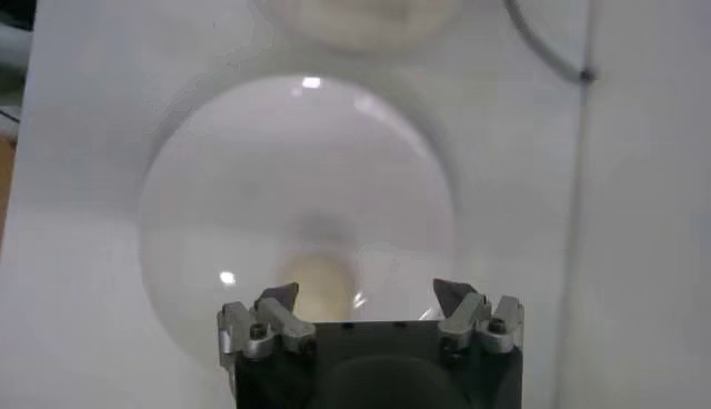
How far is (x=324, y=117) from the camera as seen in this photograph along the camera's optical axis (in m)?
0.379

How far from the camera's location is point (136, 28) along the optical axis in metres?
0.360

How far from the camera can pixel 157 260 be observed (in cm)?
34.4

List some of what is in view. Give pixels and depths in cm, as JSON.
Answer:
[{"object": "bun", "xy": [319, 281], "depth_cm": 37.2}]

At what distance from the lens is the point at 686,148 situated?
348 mm

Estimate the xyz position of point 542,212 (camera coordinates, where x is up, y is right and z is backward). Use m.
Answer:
(-0.002, 0.219, -0.432)

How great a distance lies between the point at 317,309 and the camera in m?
0.355

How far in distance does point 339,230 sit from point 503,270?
0.647 ft

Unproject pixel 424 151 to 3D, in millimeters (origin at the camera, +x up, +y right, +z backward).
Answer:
(64, 72, -394)

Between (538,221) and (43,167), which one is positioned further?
(538,221)

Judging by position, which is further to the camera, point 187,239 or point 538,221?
point 538,221

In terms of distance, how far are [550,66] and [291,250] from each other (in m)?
0.375

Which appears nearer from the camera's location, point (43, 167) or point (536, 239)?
point (43, 167)

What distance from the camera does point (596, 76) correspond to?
44.8cm

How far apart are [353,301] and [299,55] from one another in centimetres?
26.6

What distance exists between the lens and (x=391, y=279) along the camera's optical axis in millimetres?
394

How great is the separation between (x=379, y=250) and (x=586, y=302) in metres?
0.259

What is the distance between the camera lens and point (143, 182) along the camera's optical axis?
0.359 metres
